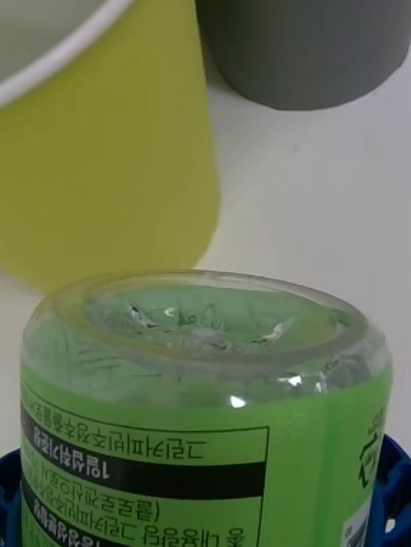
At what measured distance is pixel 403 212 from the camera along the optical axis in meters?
0.371

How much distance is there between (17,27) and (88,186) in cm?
17.7

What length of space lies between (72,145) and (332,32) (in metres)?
0.217

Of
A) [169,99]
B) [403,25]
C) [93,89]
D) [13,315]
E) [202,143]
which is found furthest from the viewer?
[13,315]

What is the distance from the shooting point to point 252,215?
0.395 m

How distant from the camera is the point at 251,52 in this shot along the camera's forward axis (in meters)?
0.378

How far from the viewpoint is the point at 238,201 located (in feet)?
1.318

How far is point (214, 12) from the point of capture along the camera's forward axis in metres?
0.365

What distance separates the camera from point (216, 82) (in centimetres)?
45.0

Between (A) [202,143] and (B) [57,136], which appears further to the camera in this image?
(A) [202,143]

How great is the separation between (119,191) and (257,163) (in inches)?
7.06

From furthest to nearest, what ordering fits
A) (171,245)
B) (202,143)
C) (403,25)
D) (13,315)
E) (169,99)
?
(13,315)
(403,25)
(171,245)
(202,143)
(169,99)

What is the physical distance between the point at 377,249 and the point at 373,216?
0.025 metres

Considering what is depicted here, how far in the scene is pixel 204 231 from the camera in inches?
14.46

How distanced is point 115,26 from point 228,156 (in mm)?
249

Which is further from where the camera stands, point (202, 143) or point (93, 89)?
point (202, 143)

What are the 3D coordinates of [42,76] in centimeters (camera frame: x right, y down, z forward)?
(-5.0, -6.1, 17.0)

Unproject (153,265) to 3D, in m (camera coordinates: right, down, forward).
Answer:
(-0.031, -0.005, 0.338)

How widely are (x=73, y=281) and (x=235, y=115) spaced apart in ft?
0.646

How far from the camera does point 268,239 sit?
1.263 feet

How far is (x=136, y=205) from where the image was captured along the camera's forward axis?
0.905ft

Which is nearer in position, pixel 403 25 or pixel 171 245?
pixel 171 245

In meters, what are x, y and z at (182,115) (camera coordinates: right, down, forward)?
(-0.011, -0.074, 0.259)
